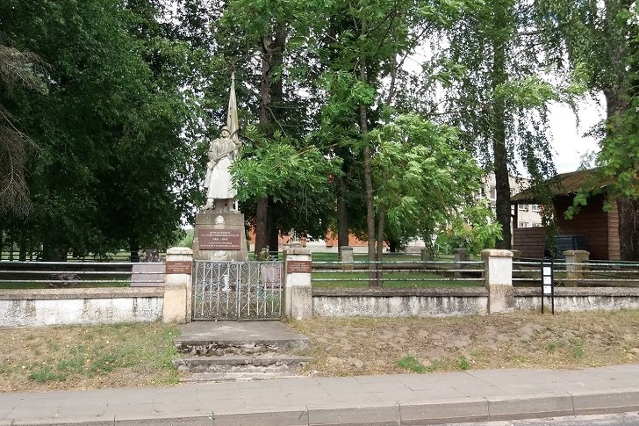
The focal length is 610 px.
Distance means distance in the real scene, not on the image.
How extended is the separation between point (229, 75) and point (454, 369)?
43.6 feet

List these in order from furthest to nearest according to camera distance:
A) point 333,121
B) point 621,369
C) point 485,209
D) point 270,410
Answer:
1. point 333,121
2. point 485,209
3. point 621,369
4. point 270,410

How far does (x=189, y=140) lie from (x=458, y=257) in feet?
31.8

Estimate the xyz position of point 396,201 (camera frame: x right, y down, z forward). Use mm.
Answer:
(1434, -220, 11624)

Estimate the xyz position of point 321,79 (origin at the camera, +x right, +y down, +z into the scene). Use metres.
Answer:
(0.04, -2.85, 13.02)

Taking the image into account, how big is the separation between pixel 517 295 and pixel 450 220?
2.22 m

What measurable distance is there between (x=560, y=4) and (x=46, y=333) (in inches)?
522

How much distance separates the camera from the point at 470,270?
1287 centimetres

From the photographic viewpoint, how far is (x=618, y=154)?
1418 centimetres

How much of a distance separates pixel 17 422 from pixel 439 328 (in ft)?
22.5

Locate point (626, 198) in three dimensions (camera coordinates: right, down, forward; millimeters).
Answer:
(8815, -422, 18236)

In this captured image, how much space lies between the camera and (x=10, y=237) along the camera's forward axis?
90.8 ft

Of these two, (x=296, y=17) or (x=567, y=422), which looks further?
(x=296, y=17)

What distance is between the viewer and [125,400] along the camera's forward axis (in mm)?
7205

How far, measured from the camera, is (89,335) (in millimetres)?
9460

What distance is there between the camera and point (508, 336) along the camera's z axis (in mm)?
10636

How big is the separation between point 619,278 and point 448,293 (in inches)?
208

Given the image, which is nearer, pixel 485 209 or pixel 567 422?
pixel 567 422

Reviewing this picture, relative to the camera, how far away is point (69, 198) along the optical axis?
2059cm

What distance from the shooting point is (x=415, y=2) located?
13131mm

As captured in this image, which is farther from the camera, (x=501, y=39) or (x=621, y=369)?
(x=501, y=39)

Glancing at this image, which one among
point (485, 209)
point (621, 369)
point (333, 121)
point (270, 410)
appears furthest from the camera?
point (333, 121)

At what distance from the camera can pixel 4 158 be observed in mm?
11738
